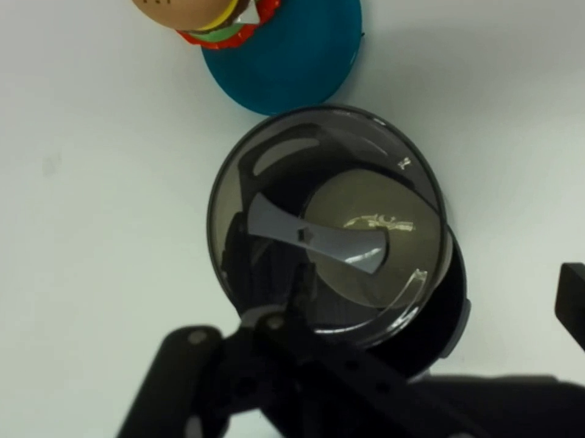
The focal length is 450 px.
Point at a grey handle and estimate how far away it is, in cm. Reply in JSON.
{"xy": [315, 235], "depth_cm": 18.9}
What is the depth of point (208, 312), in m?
0.32
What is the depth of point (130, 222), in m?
0.32
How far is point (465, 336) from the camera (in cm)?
28.6
